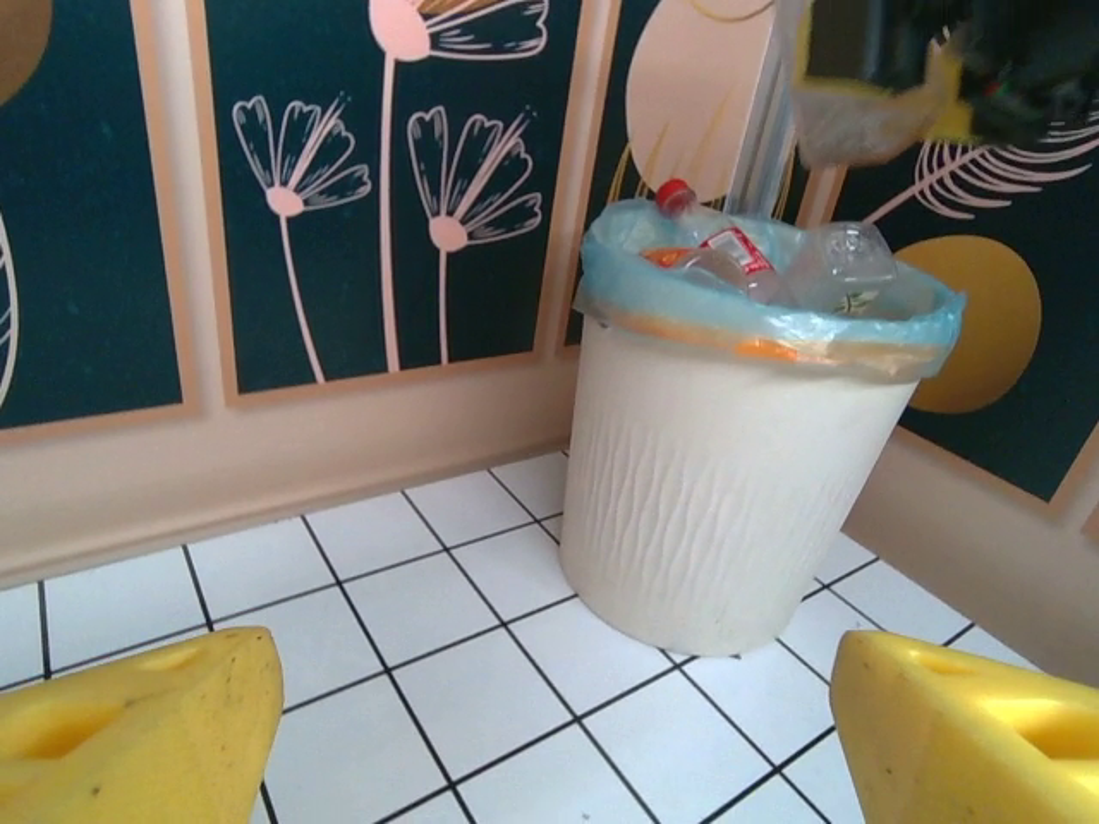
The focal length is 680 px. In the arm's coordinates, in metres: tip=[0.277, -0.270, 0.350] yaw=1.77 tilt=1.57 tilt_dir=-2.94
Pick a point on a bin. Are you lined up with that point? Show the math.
Bin: pixel (718, 464)
Where the gripper would land if lowered vertically: below the picture
Offset right in the picture ≈ 0.129 m
Offset up in the picture ≈ 0.313 m
Picture right, in the arm's axes = (cos(yaw), sin(yaw)) = (cos(1.77), sin(1.77)) = (-0.198, 0.980)
Picture up, in the arm's axes = (-sin(yaw), cos(yaw)) = (-0.980, -0.198)
Move = offset right · picture right + offset up · picture up = 0.129 · (-0.198, 0.980) + 0.313 · (-0.980, -0.198) = (-0.332, 0.064) m
Target = tip + move = (0.277, -0.270) + (-0.332, 0.064) = (-0.055, -0.206) m
Length of the move = √((-0.332)² + 0.064²) = 0.338 m
Lined up (within 0.02 m)? 0.338 ≥ 0.02, so no
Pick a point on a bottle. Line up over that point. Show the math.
Bottle: pixel (718, 253)
Where the gripper would land if lowered vertically: below the picture
Offset right in the picture ≈ 0.112 m
Offset up in the picture ≈ 0.376 m
Picture right, in the arm's axes = (cos(yaw), sin(yaw)) = (cos(1.77), sin(1.77)) = (-0.198, 0.980)
Picture up, in the arm's axes = (-sin(yaw), cos(yaw)) = (-0.980, -0.198)
Move = offset right · picture right + offset up · picture up = 0.112 · (-0.198, 0.980) + 0.376 · (-0.980, -0.198) = (-0.391, 0.035) m
Target = tip + move = (0.277, -0.270) + (-0.391, 0.035) = (-0.114, -0.235) m
Length of the move = √((-0.391)² + 0.035²) = 0.393 m
Lined up before moving (within 0.02 m)? 0.393 ≥ 0.02, so no
